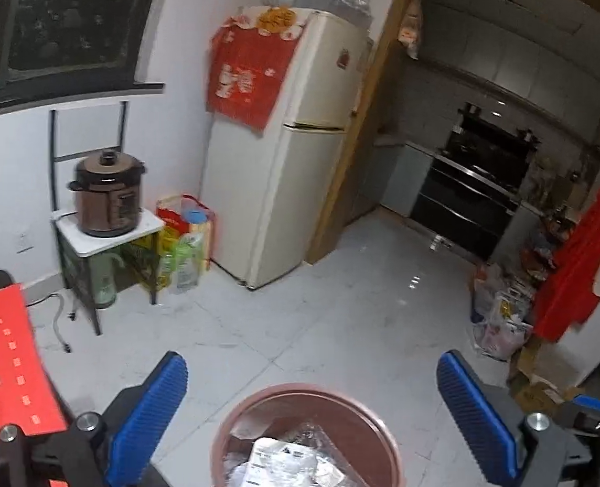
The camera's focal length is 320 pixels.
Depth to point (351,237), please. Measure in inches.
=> 99.0 in.
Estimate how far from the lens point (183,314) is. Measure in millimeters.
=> 1407 mm.
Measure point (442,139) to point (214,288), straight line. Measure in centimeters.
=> 270.4 cm.
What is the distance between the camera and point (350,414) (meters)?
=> 0.432 m.
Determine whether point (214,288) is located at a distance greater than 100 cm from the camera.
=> Yes.
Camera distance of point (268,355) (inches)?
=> 52.7 in.
